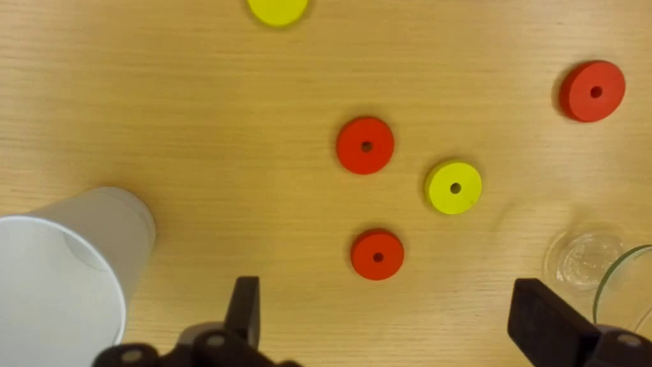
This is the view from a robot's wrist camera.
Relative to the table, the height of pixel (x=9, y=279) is 8 cm.
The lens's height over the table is 31 cm.
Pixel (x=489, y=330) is 0 cm above the table.
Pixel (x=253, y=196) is 0 cm above the table.
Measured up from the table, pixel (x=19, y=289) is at 8 cm.
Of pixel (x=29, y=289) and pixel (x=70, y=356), pixel (x=70, y=356) is higher.
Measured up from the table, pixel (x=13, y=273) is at 7 cm.
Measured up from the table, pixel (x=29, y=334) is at 9 cm.
